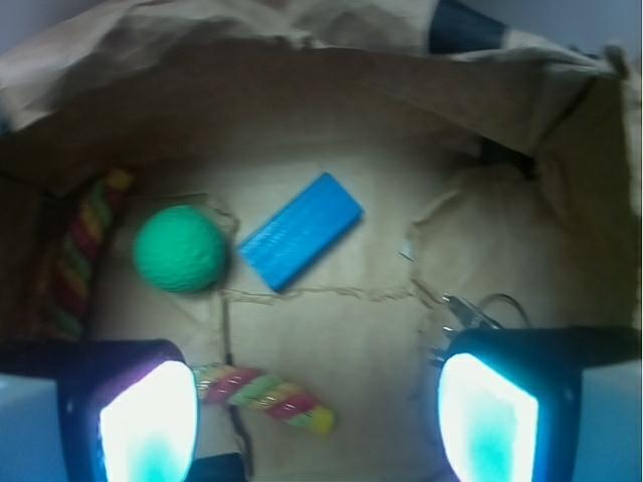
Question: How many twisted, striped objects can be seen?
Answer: Two of them

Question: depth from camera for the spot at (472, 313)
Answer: 17.4 centimeters

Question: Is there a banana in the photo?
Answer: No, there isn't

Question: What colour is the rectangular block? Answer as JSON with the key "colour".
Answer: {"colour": "blue"}

